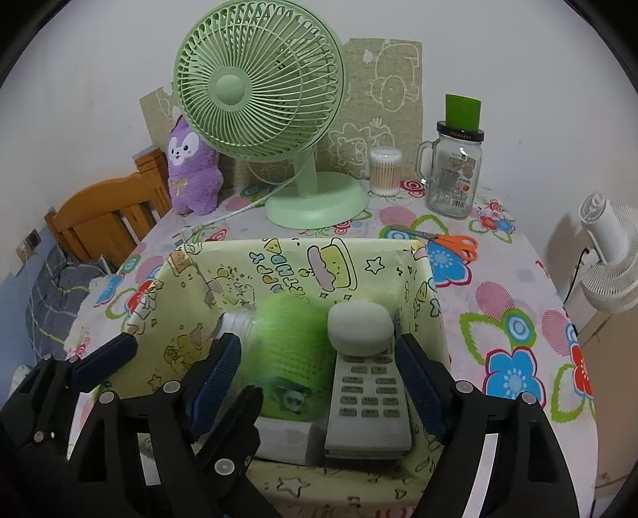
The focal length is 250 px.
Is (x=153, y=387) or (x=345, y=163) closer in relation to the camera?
(x=153, y=387)

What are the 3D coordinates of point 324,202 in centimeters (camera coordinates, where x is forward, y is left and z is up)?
(36.2, -1.2, 10.8)

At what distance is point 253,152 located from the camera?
0.267 meters

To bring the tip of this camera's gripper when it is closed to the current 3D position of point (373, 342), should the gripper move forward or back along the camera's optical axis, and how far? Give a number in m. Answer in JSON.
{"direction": "forward", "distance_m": 0.027}

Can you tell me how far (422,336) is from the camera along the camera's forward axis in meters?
0.122

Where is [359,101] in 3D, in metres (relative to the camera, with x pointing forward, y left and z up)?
(0.355, -0.076, 0.306)

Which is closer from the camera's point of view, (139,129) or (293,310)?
(293,310)

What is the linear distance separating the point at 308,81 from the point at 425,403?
0.846ft

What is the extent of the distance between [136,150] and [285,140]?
508 mm

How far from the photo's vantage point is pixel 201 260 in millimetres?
191

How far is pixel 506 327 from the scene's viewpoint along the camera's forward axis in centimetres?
19.6

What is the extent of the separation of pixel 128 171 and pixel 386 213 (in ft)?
2.204

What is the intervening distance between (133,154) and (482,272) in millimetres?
779

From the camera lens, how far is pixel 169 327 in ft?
0.549

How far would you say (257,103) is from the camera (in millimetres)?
199

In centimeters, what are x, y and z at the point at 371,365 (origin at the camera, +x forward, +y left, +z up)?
(14.9, -3.6, -6.0)

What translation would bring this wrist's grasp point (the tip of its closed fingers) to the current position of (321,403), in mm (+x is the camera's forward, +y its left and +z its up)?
(22, -2, -52)

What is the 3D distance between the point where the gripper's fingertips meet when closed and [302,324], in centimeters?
5.9

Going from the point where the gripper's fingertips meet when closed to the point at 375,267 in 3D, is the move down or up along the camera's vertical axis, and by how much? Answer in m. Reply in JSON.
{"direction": "up", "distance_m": 0.041}

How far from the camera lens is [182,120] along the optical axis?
368 millimetres

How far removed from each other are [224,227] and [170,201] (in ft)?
0.833

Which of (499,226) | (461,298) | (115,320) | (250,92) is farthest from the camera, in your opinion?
(499,226)

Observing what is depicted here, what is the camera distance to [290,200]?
37.8 centimetres

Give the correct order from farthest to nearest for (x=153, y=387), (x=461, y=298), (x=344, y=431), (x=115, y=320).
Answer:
(x=115, y=320) → (x=461, y=298) → (x=153, y=387) → (x=344, y=431)

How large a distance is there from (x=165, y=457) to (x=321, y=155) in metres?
0.491

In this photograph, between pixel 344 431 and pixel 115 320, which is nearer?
pixel 344 431

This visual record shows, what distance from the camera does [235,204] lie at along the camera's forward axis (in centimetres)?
44.5
